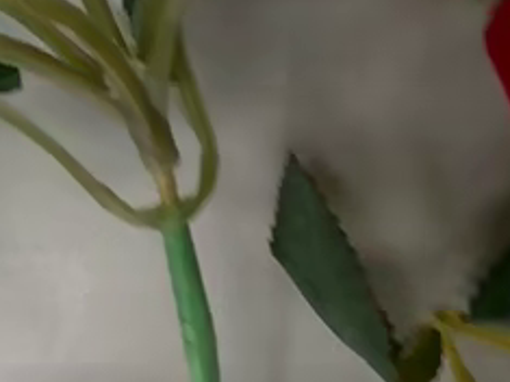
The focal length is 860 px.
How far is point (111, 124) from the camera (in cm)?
14.1
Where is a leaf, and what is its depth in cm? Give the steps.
Position in the image: (309, 242)
Edges: (313, 309), (364, 268)
Apparent span = √((364 − 313)² + (309 − 268)²) = 65 px
Real span ≈ 1.2 cm
Distance from the camera = focal length × real span / apparent span = 860 × 1.2 / 65 = 15.9 cm
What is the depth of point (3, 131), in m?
0.138
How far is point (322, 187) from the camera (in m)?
0.150
